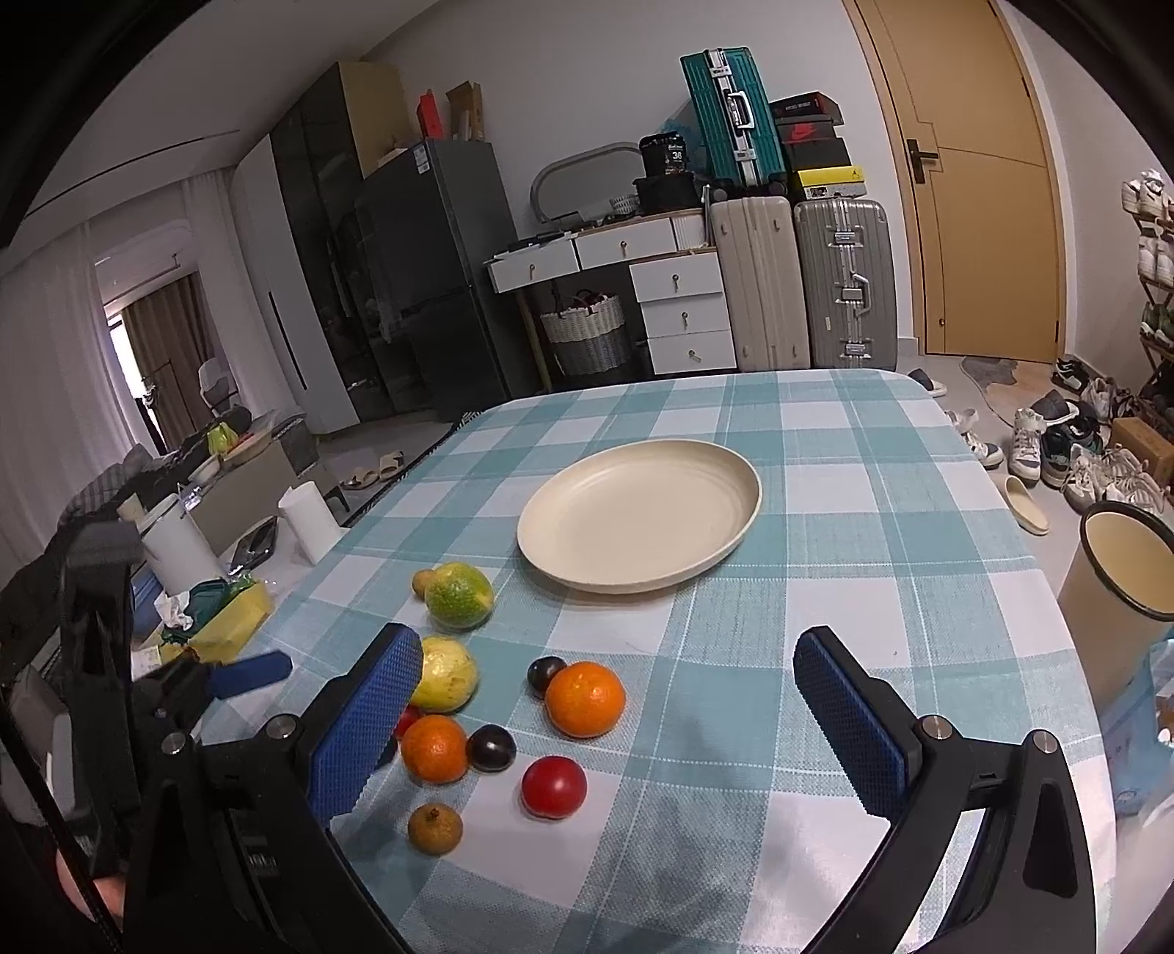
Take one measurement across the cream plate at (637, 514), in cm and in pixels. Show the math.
True size ≈ 22.4 cm
Opposite edges: (520, 551), (761, 484)
Size in pixels = √((761 - 520)² + (551 - 484)²) = 250 px
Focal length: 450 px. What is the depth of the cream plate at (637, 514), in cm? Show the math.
Distance = focal length × true size / size in pixels = 450 × 22.4 / 250 = 40.3 cm
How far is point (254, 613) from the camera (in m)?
0.536
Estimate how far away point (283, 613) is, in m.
0.405
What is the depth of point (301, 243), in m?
2.263
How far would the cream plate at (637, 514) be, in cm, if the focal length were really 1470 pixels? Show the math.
Distance = focal length × true size / size in pixels = 1470 × 22.4 / 250 = 131.7 cm
